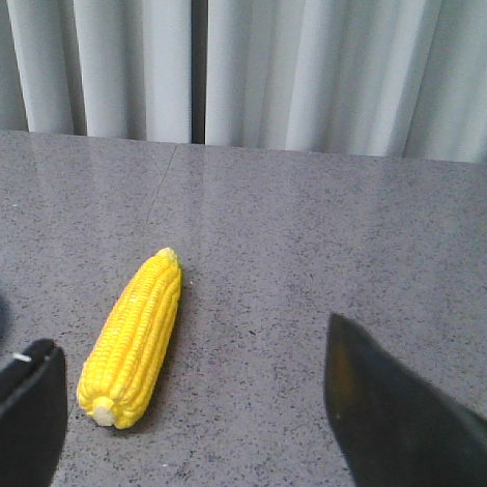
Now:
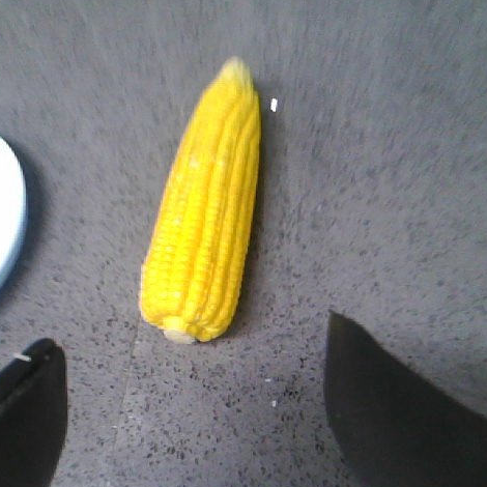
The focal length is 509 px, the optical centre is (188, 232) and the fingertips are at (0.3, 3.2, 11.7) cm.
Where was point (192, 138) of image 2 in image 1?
[133, 285]
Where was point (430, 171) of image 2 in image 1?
[291, 336]
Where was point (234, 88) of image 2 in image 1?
[166, 261]
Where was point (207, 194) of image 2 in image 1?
[140, 318]
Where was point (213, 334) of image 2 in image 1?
[129, 421]
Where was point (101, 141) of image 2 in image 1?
[60, 290]
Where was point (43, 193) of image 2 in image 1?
[6, 321]
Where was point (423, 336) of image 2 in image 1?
[278, 440]
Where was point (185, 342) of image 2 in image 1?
[107, 423]
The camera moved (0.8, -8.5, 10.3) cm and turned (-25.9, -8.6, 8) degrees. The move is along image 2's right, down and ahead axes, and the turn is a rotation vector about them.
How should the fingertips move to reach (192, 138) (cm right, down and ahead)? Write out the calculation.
In image 1: (133, 285)
Lens distortion: small
Without the rotation = (133, 285) rotated by (25.9, 8.6, -8) degrees = (201, 50)
Shift in y = 50 − 138 = -88 px
Pixels from centre = 50 − 232 = -182 px
Depth = (focal length × move down − pixels from centre × move ahead) ÷ shift = (509 × (-8.5) − (-182) × 10.3) ÷ (-88) = (-4326.5 − (-1874.6)) ÷ (-88) = -2451.9 ÷ (-88) = 27.9 cm
Right of the camera = (x − centre x) × depth ÷ focal length = (192 − 188) × 27.9 ÷ 509 = 0.2 cm
Down from the camera = (y − centre y) × depth ÷ focal length = (138 − 232) × 27.9 ÷ 509 = -5.2 cm
From the fingertips = (right, down, depth) − fingertips = (0.2, -5.2, 27.9) − (0.3, 3.2, 11.7) = (-0.1, -8.4, 16.2) cm
Between the fingers? no
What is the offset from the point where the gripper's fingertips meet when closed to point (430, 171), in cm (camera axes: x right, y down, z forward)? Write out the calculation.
In image 1: (291, 336)
Lens distortion: small
Without the rotation = (291, 336) rotated by (25.9, 8.6, -8) degrees = (375, 79)
Shift in y = 79 − 171 = -92 px
Pixels from centre = 79 − 232 = -153 px
Depth = (focal length × move down − pixels from centre × move ahead) ÷ shift = (509 × (-8.5) − (-153) × 10.3) ÷ (-92) = (-4326.5 − (-1575.9)) ÷ (-92) = -2750.6 ÷ (-92) = 29.9 cm
Right of the camera = (x − centre x) × depth ÷ focal length = (430 − 188) × 29.9 ÷ 509 = 14.2 cm
Down from the camera = (y − centre y) × depth ÷ focal length = (171 − 232) × 29.9 ÷ 509 = -3.6 cm
From the fingertips = (right, down, depth) − fingertips = (14.2, -3.6, 29.9) − (0.3, 3.2, 11.7) = (13.9, -6.8, 18.2) cm
Between the fingers? no
